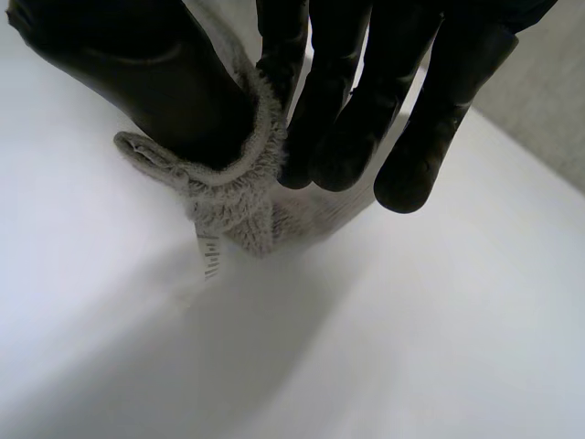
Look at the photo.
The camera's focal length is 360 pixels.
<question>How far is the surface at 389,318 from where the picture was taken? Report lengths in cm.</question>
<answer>Depth: 32.6 centimetres.</answer>
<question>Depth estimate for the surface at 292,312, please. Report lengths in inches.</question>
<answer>11.9 inches or so.</answer>
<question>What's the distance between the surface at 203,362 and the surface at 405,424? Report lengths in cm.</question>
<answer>Roughly 16.9 centimetres.</answer>
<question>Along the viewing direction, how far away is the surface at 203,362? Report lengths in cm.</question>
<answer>It's 26.6 centimetres away.</answer>
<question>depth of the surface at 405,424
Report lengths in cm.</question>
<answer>28.7 centimetres or so.</answer>
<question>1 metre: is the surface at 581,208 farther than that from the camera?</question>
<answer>no</answer>
